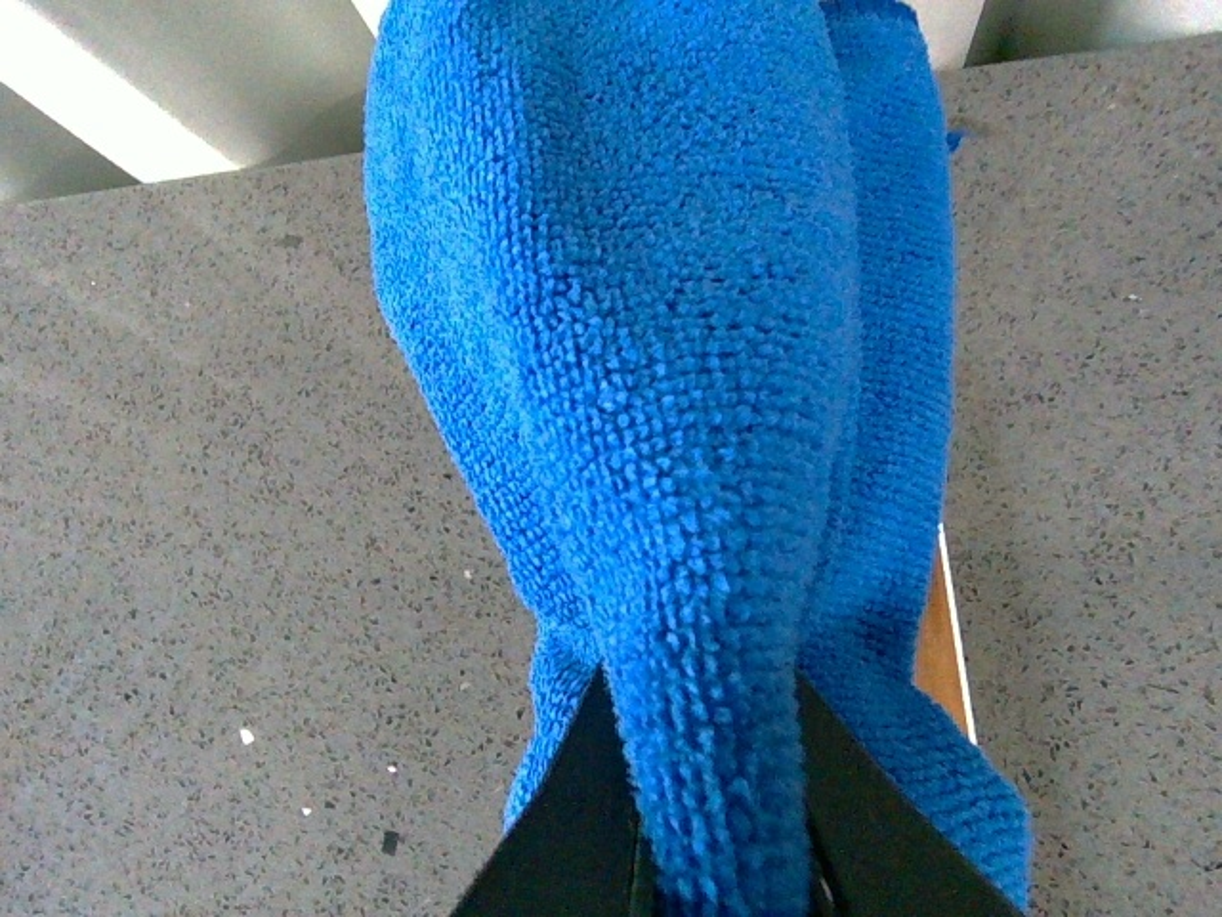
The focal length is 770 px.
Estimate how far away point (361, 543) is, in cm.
29.4
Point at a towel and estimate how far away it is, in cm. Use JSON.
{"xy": [652, 268], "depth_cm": 8.5}
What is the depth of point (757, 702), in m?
0.07
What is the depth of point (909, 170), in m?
0.14
